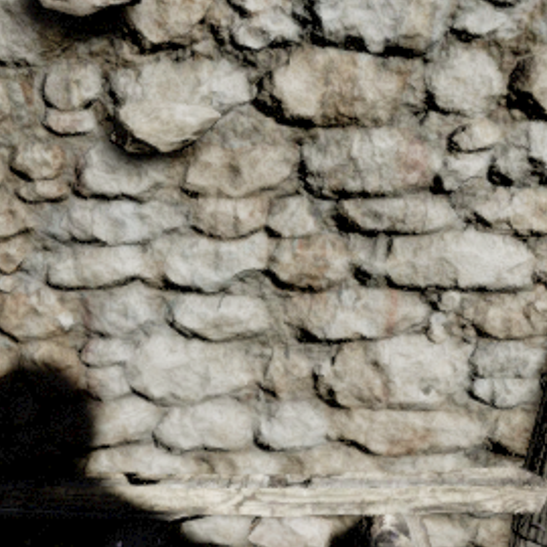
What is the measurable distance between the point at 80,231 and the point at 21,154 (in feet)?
1.01

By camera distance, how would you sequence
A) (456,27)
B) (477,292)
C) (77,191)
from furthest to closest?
1. (477,292)
2. (77,191)
3. (456,27)

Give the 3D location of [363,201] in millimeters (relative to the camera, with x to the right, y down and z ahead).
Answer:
(262, -216, 2108)

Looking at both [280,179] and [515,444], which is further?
[515,444]

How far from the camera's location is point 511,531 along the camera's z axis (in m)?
2.60

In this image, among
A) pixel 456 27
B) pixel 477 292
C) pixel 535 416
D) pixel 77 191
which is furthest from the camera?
pixel 535 416

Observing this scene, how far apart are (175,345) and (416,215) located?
2.97 feet

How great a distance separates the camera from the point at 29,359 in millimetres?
2274

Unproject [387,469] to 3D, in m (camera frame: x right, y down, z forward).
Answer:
(0.41, 0.74, 2.49)

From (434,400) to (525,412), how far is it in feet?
1.01

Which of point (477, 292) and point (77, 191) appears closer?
point (77, 191)

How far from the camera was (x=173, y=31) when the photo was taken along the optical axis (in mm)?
1906

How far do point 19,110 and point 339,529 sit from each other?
1.96m

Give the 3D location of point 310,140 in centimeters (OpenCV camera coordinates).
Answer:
(10, -39, 204)

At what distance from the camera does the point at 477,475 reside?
2459mm

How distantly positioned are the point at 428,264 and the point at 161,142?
93 cm

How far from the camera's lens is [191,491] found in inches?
95.0

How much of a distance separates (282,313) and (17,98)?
110 cm

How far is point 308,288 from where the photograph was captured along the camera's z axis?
2213 millimetres

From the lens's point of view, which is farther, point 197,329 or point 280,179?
point 197,329

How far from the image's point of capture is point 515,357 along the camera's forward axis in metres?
2.32

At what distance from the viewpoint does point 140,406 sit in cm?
236

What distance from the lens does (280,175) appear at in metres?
2.07
